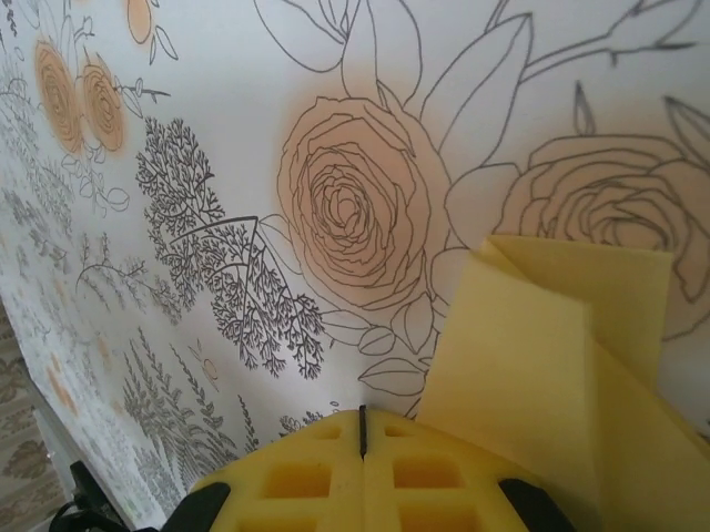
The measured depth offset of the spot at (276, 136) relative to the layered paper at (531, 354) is one inch.
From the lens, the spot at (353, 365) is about four inches away.
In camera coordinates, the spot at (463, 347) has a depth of three inches.
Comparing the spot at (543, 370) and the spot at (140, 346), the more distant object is the spot at (140, 346).
